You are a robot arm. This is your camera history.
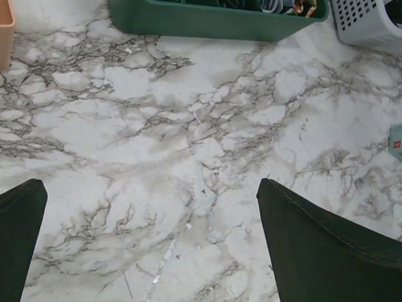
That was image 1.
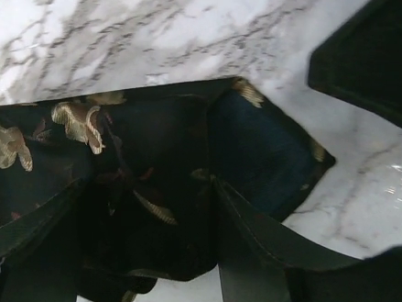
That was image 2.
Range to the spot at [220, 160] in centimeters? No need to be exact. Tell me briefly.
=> I'd estimate 17cm.
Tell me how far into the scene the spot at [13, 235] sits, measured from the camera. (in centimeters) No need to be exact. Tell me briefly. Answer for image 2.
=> About 8cm from the camera.
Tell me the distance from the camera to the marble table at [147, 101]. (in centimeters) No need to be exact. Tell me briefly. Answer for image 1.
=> It's 43cm away.
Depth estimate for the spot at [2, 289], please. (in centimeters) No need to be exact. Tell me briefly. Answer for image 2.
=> Maybe 7cm.
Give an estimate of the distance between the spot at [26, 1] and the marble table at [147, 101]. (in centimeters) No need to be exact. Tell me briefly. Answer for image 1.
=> Straight line: 17cm.
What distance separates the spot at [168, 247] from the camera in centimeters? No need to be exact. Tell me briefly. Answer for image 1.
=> Around 41cm.
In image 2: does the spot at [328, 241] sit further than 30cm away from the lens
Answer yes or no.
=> No.
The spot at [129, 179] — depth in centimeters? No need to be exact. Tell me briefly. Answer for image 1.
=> The depth is 40cm.
